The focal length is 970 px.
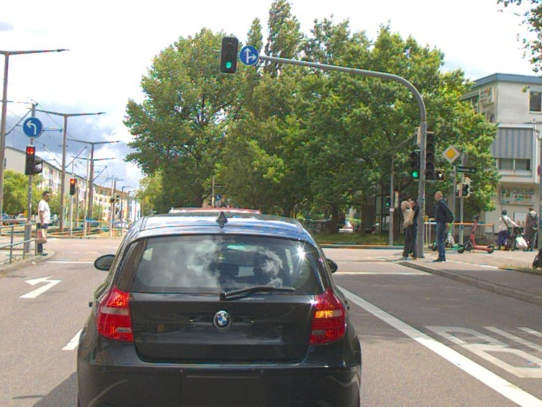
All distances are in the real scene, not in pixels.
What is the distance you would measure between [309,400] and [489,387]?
3.44 m

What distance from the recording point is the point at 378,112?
5814cm

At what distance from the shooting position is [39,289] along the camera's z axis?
1708 centimetres

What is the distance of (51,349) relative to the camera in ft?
32.9

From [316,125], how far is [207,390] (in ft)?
176

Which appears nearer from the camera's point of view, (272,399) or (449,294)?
(272,399)

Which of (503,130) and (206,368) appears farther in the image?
(503,130)

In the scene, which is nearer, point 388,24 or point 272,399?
point 272,399

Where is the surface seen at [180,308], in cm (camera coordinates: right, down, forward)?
(-50, 56, 534)

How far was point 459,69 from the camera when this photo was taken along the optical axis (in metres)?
58.4

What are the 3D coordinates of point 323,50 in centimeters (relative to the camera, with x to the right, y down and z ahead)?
(389, -1080, 7190)

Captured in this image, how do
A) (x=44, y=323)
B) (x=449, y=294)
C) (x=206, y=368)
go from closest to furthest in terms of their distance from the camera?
(x=206, y=368) → (x=44, y=323) → (x=449, y=294)

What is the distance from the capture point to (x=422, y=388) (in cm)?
824

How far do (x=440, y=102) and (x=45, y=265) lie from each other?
3578 cm

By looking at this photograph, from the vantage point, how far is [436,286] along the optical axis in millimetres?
19154

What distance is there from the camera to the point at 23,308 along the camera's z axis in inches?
538

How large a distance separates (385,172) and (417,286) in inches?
1454

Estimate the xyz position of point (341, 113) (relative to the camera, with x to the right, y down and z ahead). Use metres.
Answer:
(4.37, -5.34, 60.17)

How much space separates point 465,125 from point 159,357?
55.9 meters

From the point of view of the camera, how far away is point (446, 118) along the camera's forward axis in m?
60.8

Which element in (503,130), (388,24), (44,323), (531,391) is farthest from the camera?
(388,24)

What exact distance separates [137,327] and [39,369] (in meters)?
3.69

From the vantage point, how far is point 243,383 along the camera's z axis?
5.21 m
